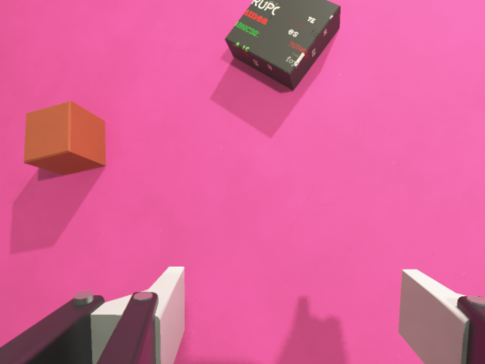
- depth of the box at (283, 32): 237 mm.
- the block at (65, 139) distance to camera: 246 mm.
- pixel (414, 229) distance from lens: 211 mm.
- pixel (294, 343) z distance from camera: 215 mm.
- depth reading for pixel (11, 289): 282 mm.
- d(the block at (65, 139), pixel (294, 343)): 221 mm.
- camera-to-pixel (17, 78) distance: 336 mm.
- pixel (361, 338) camera range: 206 mm.
